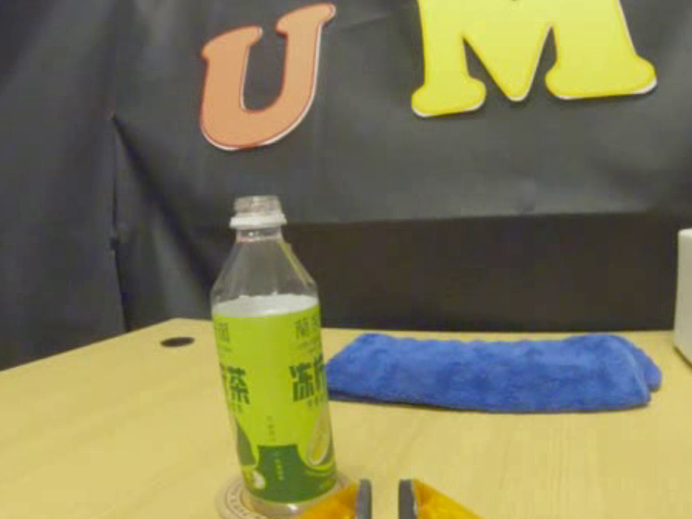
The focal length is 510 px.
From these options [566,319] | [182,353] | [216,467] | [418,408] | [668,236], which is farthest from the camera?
[182,353]

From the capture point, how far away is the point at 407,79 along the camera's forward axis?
2.336 ft

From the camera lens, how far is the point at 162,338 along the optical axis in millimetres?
851

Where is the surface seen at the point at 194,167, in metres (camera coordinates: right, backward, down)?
(-0.291, -0.944, -0.207)

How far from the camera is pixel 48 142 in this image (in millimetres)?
960

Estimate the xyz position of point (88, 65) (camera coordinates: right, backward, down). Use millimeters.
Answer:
(-608, -1015, -532)

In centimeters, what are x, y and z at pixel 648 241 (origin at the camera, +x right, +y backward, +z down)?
(36.3, -53.9, -3.4)

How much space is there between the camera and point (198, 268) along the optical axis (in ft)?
3.24

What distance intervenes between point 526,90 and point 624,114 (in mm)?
135

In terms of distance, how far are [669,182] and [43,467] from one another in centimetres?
71.9

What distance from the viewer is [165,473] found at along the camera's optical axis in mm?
322

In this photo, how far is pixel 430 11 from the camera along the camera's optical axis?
2.223 feet

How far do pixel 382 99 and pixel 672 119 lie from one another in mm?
413

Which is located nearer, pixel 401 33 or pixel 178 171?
pixel 401 33

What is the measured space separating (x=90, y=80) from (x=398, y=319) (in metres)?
0.94

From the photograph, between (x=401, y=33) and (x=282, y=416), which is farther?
(x=401, y=33)

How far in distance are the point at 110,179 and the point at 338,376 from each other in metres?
0.86

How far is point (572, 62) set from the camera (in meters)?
0.56

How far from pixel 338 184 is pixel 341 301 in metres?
0.21

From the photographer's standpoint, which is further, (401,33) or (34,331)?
(34,331)

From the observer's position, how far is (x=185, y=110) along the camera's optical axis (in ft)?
3.17

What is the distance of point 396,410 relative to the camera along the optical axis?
0.44 meters

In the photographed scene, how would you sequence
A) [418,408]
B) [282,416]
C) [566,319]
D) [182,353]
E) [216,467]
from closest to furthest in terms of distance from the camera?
[282,416]
[216,467]
[418,408]
[566,319]
[182,353]
